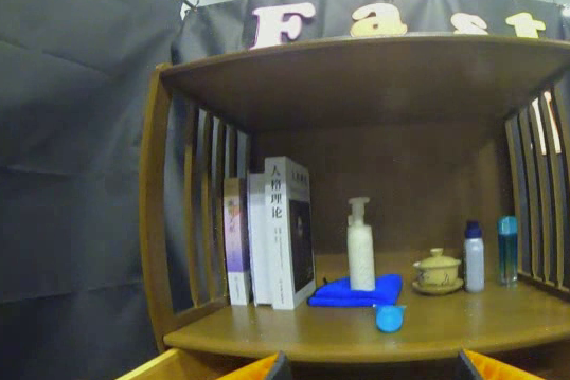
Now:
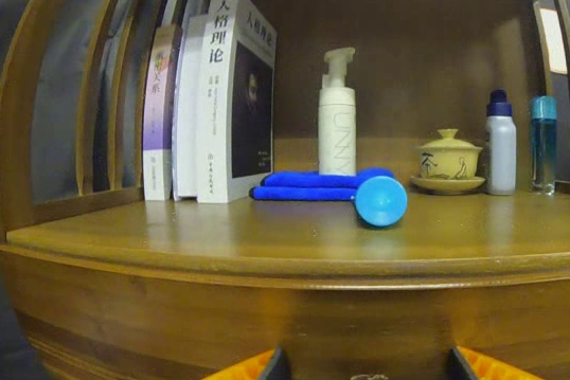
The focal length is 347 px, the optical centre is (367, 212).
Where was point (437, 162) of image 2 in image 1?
[428, 276]
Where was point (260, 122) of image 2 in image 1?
[305, 247]
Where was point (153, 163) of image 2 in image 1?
[236, 281]
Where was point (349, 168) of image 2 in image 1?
[370, 282]
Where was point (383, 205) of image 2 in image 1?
[390, 321]
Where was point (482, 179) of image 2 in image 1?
[462, 282]
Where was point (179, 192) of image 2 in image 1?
[258, 300]
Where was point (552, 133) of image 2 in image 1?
[513, 243]
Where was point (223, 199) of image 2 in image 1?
[290, 307]
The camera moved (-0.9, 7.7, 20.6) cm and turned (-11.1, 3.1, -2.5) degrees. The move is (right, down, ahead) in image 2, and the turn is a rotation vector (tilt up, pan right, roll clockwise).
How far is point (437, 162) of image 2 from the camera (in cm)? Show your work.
In image 1: (428, 276)
Lens distortion: too large to triangulate
Depth ≈ 37.9 cm
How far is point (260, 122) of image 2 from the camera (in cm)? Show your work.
In image 1: (305, 247)
Lens distortion: too large to triangulate
Depth ≈ 41.6 cm
